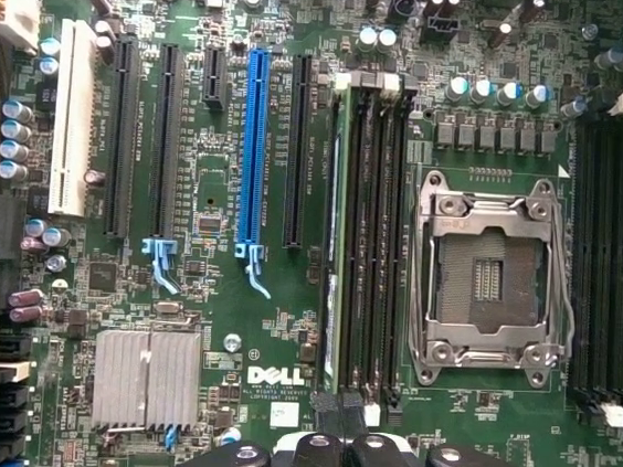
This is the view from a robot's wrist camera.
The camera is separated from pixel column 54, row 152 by 19.0 cm.
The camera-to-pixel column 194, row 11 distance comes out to 21.3 cm.
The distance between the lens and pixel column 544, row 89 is 21.2 cm.
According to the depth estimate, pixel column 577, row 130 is 21.9 cm from the camera.
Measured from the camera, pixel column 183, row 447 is 20.1 cm away.
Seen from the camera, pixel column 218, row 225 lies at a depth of 20.7 cm.
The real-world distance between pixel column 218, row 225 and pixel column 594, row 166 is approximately 19.2 cm.
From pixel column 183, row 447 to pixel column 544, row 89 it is 24.4 cm.
